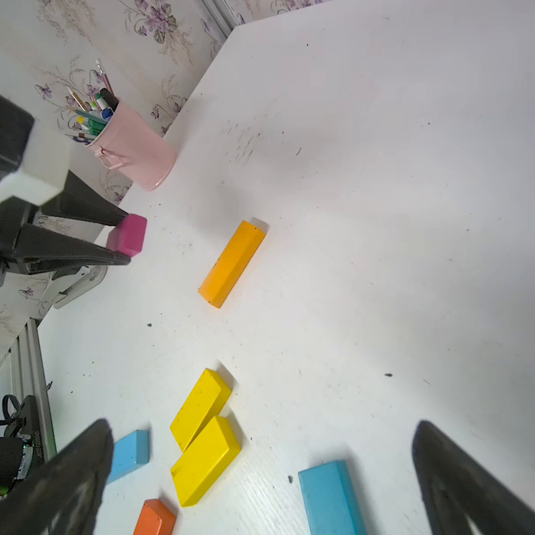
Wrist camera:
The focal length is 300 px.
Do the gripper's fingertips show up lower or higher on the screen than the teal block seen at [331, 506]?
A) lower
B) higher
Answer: B
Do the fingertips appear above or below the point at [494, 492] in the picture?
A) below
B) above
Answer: B
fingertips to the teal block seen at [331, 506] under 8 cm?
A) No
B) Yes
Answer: A
